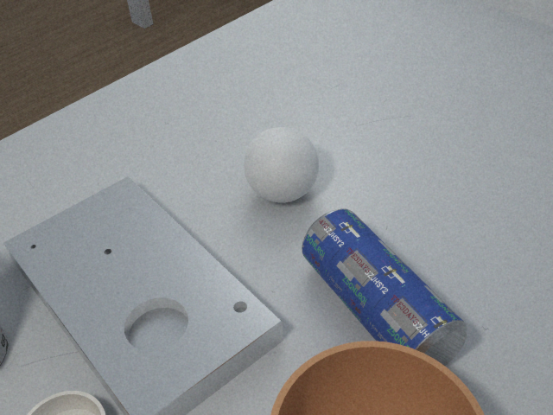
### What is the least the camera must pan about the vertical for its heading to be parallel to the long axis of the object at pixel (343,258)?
about 28 deg

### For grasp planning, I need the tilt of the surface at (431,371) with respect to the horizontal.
about 87 deg

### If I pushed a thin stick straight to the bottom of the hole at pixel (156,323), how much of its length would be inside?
about 12 millimetres

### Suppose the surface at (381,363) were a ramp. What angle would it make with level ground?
about 82 deg

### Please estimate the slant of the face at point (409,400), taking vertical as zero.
about 25 deg

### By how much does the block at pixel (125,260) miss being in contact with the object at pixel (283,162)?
about 71 millimetres

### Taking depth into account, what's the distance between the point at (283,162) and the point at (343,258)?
about 109 millimetres

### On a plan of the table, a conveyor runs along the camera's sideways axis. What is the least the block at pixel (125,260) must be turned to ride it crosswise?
about 37 deg

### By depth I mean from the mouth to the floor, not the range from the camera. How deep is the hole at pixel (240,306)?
about 7 millimetres

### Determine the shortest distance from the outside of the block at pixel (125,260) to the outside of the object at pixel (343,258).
about 48 millimetres

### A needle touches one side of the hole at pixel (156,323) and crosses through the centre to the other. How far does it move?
about 46 millimetres

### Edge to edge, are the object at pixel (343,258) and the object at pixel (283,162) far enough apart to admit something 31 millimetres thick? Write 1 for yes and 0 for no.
1

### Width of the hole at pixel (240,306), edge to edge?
about 10 millimetres

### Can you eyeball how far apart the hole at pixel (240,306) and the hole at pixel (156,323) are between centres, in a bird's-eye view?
about 61 millimetres

